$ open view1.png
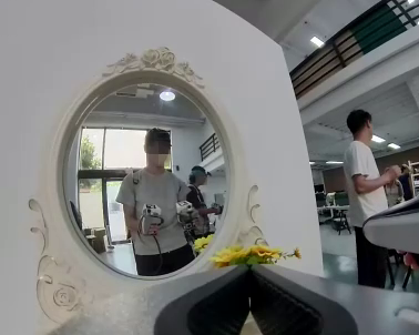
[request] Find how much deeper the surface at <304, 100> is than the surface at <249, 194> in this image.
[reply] 225.2 centimeters
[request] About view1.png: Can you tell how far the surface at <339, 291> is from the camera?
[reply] 4.8 centimeters
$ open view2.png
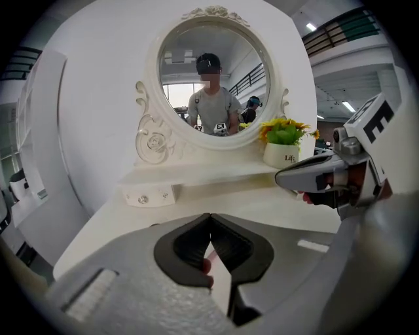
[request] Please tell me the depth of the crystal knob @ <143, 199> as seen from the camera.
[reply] 25.3 centimeters
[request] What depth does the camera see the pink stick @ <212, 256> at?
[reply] 14.7 centimeters
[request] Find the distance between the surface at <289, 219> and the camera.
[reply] 19.9 centimeters
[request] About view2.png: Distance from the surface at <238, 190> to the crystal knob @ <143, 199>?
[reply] 31.8 centimeters
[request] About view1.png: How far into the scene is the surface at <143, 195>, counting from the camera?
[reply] 44.6 centimeters
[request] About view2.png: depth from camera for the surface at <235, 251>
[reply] 6.2 centimeters
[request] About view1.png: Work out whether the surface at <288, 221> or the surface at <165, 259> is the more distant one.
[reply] The surface at <288, 221>
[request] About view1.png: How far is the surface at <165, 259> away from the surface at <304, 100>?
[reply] 336.9 centimeters
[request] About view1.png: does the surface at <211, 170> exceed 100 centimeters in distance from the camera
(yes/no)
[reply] No
